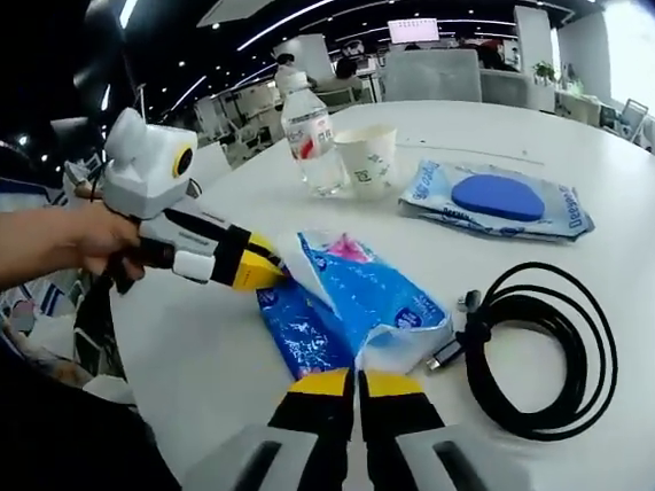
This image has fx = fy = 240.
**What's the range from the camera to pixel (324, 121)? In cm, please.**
Roughly 28.2 cm from the viewpoint.

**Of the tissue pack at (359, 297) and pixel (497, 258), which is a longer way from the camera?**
Farther: pixel (497, 258)

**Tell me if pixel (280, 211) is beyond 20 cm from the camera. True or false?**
true

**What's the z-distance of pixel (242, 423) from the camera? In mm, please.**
Maybe 138 mm.

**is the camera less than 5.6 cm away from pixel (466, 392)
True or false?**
false

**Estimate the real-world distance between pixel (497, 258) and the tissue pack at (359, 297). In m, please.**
The distance is about 0.137 m.

